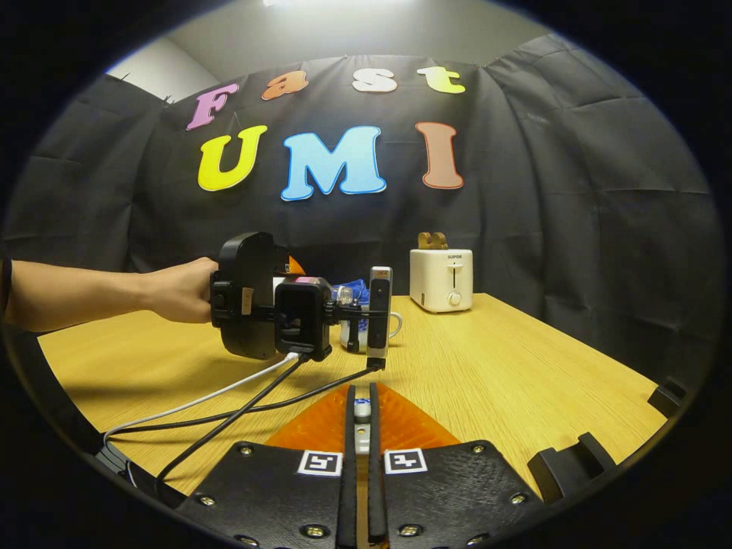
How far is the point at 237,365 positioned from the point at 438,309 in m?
0.43

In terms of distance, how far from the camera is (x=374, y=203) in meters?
0.74

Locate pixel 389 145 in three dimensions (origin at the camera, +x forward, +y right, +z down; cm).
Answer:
(71.5, 8.1, -49.4)

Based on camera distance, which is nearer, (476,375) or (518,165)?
(476,375)

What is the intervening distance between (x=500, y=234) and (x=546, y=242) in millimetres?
166

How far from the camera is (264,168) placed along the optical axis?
28.21 inches

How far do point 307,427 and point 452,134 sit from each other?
0.97 metres

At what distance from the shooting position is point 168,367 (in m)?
0.23

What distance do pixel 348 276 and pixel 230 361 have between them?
516 millimetres

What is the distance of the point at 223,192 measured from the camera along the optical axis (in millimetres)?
720

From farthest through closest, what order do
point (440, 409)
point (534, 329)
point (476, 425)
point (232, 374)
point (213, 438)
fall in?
point (534, 329)
point (232, 374)
point (440, 409)
point (476, 425)
point (213, 438)

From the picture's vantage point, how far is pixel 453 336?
15.56 inches

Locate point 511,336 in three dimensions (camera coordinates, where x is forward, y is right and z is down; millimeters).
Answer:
(365, 258, 123)

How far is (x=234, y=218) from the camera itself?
0.73 m

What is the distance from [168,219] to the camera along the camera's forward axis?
70.1 cm

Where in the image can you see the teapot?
(393, 324)

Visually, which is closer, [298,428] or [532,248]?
[298,428]

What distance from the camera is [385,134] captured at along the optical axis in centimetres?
71.1
